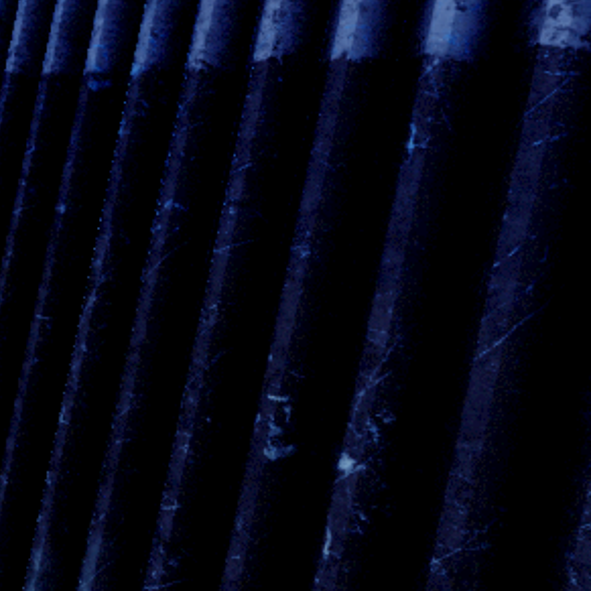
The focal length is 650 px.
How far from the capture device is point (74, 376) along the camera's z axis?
4.23 m

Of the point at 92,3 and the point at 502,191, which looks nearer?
the point at 502,191

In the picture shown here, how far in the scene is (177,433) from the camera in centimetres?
378

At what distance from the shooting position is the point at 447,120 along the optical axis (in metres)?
3.25

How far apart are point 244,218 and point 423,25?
1.35 meters

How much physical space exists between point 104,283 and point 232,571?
1926 millimetres

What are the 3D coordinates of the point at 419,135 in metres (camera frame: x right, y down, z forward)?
(0.57, -0.78, 3.25)

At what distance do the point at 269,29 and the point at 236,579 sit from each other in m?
3.05

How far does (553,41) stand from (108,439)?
327 cm

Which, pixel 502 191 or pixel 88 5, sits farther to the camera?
pixel 88 5

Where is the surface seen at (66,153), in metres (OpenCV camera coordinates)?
(-1.76, -1.09, 4.68)

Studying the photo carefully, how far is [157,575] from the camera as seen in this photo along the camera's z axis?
3.76m

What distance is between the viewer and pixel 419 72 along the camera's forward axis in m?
3.29

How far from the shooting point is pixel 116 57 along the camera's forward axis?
445 centimetres

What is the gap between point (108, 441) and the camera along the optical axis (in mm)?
4090

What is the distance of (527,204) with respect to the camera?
9.86 ft

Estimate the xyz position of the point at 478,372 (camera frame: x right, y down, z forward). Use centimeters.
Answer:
(76, 33, 304)

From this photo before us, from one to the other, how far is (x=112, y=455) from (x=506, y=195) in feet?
8.83

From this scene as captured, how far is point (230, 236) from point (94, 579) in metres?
2.30

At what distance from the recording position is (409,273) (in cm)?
325
